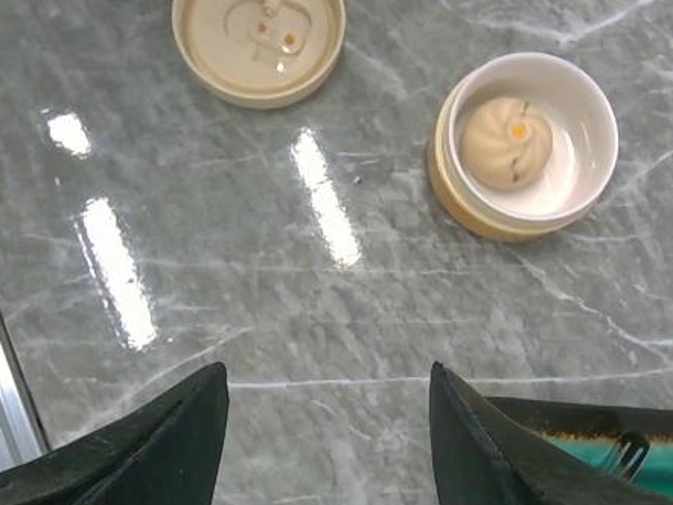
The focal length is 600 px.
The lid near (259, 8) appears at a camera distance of 42 cm.
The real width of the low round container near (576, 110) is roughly 12 cm.
